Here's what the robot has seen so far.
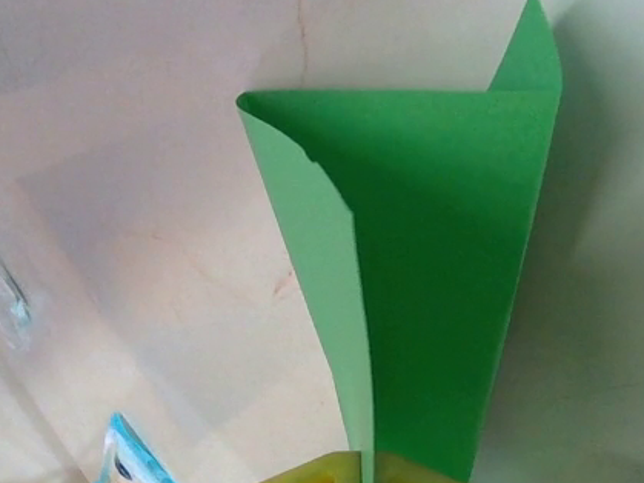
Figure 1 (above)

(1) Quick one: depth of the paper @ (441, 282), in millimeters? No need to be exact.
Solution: about 93 millimeters
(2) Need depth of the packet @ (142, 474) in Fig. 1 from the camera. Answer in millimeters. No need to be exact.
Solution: about 388 millimeters
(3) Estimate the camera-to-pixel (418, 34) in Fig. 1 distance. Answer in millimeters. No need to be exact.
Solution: about 94 millimeters
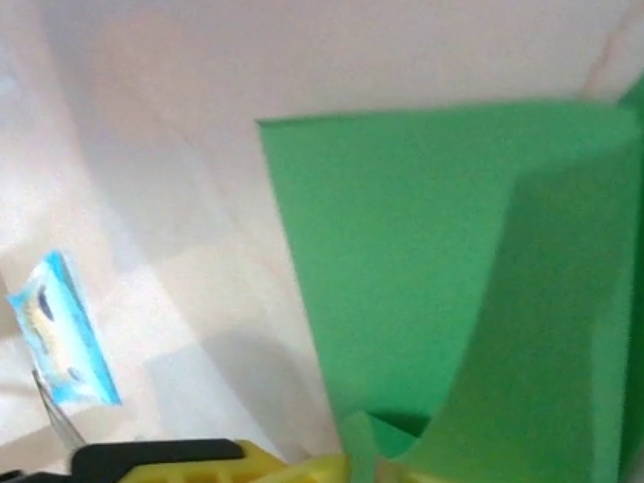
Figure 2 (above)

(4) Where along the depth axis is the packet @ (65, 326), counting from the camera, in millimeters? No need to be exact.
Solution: about 361 millimeters
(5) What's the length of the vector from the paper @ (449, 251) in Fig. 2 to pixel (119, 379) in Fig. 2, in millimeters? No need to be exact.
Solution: about 277 millimeters
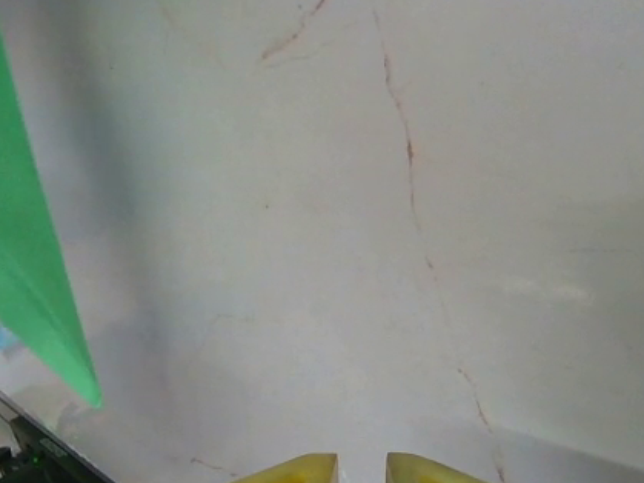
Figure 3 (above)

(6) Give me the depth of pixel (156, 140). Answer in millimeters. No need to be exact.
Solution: about 187 millimeters
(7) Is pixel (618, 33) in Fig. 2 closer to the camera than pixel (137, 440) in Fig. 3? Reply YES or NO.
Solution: YES
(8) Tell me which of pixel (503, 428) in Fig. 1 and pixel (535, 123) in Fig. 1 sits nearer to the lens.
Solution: pixel (535, 123) in Fig. 1
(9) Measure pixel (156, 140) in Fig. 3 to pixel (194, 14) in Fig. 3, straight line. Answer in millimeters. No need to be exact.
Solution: about 48 millimeters
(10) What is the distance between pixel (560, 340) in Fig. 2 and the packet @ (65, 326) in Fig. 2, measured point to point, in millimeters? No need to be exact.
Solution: about 341 millimeters
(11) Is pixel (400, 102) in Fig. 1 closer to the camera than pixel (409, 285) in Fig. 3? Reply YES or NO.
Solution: YES
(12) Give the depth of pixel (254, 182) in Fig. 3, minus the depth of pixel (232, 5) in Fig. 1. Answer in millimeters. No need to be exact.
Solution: 34 millimeters
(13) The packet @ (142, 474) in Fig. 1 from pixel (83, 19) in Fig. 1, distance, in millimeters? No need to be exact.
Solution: about 307 millimeters
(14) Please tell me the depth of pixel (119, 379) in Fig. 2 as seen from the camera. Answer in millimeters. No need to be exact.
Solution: about 323 millimeters
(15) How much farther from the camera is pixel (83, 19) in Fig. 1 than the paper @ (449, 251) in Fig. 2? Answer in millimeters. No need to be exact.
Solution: 85 millimeters
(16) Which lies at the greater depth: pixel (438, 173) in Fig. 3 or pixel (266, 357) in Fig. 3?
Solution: pixel (266, 357) in Fig. 3
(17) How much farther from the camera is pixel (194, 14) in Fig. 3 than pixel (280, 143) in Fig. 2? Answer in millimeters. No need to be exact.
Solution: 35 millimeters
